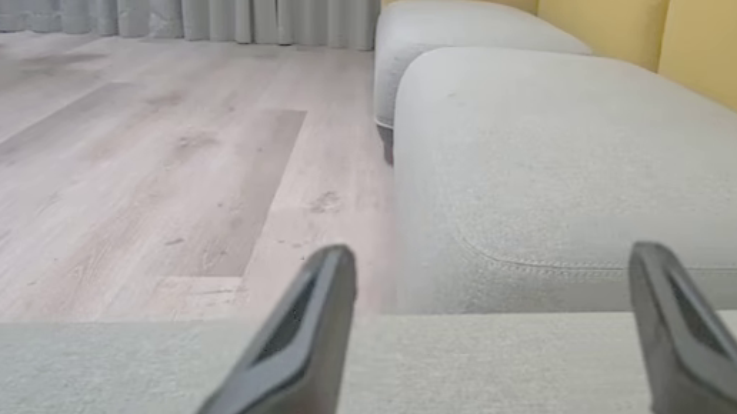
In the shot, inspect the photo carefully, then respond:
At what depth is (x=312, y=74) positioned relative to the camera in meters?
2.91

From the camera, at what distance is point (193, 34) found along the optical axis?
359.0 cm

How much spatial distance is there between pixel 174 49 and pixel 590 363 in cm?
320.5

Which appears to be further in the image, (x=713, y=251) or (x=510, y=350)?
(x=713, y=251)

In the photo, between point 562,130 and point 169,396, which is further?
point 562,130

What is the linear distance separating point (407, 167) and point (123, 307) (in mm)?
506

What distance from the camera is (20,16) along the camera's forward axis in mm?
3549

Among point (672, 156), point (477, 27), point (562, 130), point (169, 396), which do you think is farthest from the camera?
point (477, 27)

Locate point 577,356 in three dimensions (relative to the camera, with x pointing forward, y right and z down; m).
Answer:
(0.362, 0.112, 0.080)

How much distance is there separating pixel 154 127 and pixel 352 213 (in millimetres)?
844

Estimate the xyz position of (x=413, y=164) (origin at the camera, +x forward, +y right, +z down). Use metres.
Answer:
(0.941, 0.062, -0.057)

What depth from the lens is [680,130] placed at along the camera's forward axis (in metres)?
0.86

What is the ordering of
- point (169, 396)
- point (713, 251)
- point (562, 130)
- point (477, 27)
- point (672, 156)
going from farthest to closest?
point (477, 27)
point (562, 130)
point (672, 156)
point (713, 251)
point (169, 396)

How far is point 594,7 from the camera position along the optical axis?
194.4 centimetres

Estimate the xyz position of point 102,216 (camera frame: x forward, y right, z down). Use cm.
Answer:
(149.8, -52.4, 1.9)

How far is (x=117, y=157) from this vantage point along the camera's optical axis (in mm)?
1834

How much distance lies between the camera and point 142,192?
1.63m

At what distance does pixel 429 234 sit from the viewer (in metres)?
0.69

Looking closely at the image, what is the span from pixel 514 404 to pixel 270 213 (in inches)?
49.24

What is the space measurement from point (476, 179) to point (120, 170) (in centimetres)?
123.9

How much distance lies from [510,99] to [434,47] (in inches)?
26.87

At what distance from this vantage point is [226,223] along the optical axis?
1.47 meters

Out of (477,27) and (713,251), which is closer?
(713,251)
